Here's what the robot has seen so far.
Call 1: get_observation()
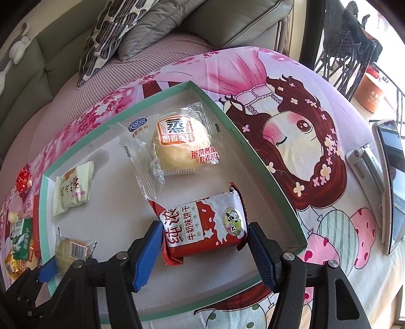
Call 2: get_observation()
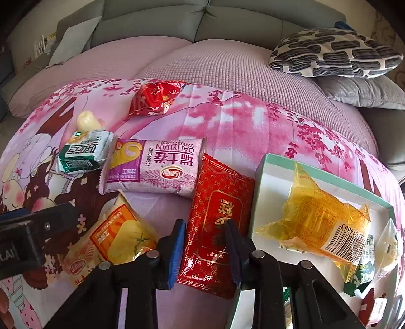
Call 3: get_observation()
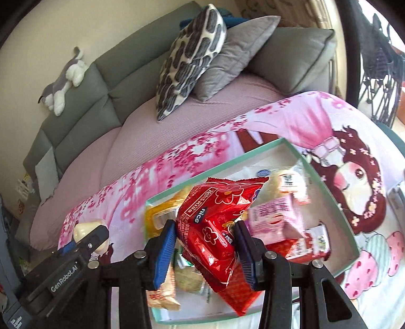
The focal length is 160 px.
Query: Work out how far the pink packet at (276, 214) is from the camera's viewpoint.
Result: Roughly 14.9 cm
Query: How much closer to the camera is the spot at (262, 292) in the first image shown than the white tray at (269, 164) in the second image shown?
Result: 6.0 cm
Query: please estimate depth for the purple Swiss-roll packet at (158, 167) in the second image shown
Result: Roughly 13.5 cm
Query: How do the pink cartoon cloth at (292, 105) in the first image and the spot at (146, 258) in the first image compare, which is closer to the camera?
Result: The spot at (146, 258) in the first image
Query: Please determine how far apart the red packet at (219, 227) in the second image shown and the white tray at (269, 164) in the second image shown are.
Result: Roughly 8.3 cm
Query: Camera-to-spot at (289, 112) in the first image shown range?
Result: Roughly 18.4 cm
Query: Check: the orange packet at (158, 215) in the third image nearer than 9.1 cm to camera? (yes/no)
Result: No
